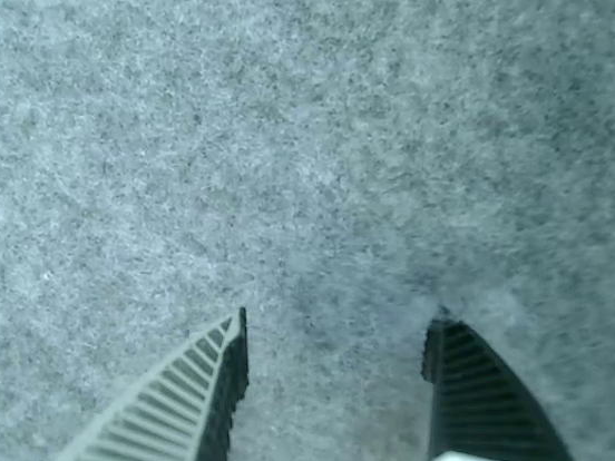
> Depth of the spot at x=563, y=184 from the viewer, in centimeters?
14.3 cm
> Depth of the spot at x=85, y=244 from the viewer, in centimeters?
14.8 cm
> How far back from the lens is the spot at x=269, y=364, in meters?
0.151 m
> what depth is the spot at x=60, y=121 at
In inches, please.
5.7 in
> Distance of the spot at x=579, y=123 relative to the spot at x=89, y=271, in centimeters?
14.6 cm
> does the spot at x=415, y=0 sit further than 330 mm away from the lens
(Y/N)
N
